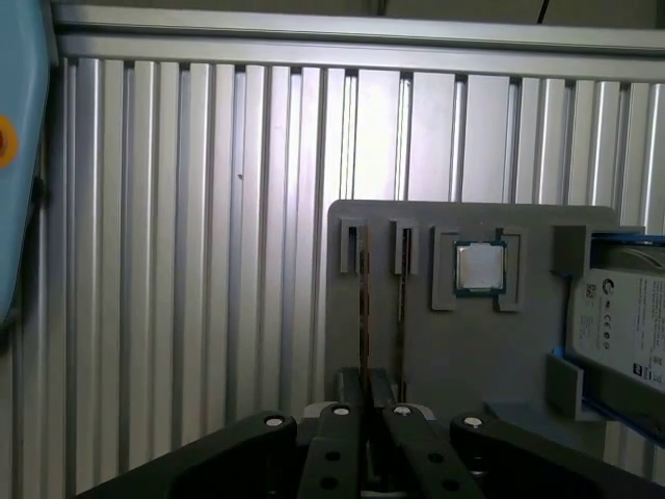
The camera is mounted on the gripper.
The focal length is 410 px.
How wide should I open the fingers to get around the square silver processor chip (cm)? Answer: 3.2
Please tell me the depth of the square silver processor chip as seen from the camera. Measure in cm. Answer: 27.8
